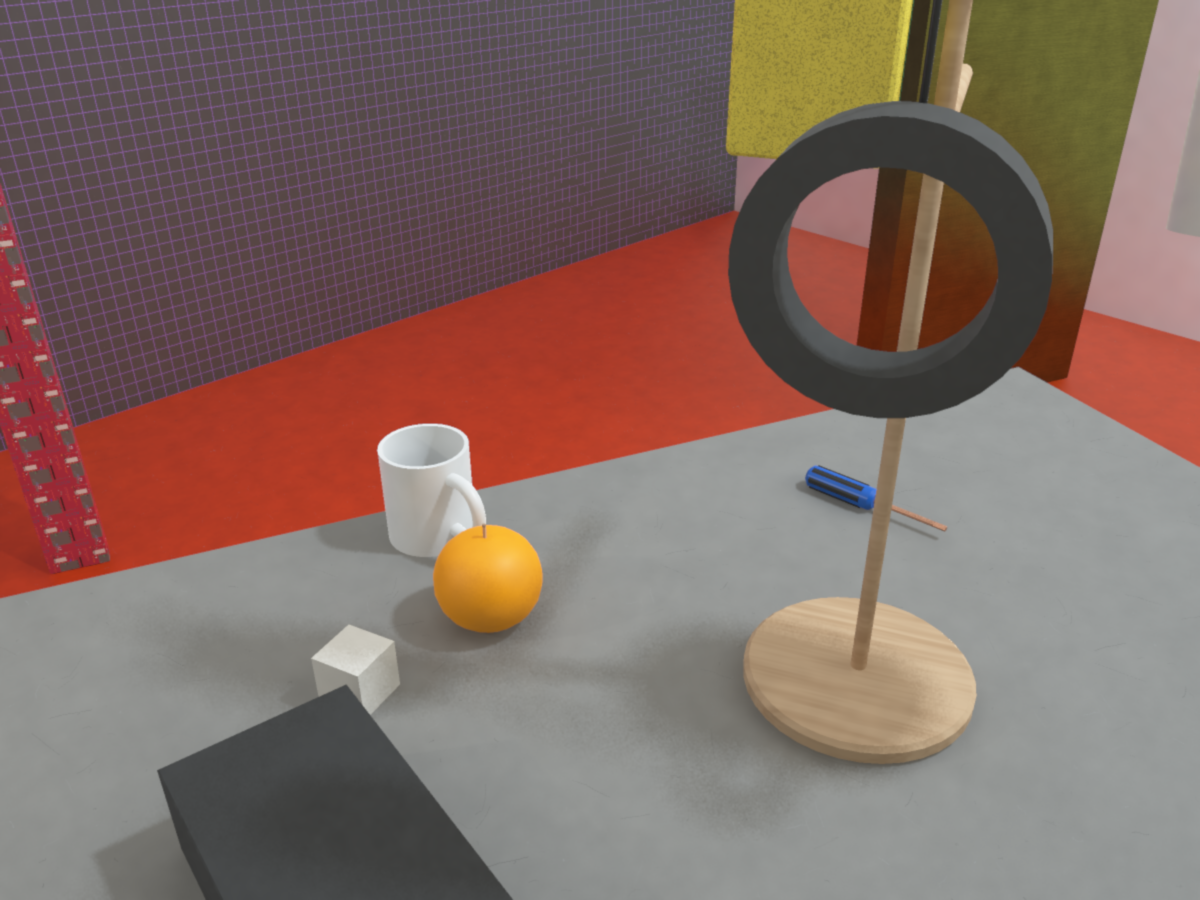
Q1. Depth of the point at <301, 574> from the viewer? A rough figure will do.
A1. 77 centimeters

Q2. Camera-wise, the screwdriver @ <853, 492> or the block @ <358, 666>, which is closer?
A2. The block

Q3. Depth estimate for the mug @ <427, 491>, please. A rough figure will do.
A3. 76 centimeters

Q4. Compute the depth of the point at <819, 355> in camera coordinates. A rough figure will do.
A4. 38 centimeters

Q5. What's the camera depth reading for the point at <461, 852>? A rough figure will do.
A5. 48 centimeters

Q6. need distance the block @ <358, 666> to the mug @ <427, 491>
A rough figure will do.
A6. 16 centimeters

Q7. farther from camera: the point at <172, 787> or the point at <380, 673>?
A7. The point at <380, 673>

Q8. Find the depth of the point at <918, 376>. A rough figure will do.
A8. 37 centimeters

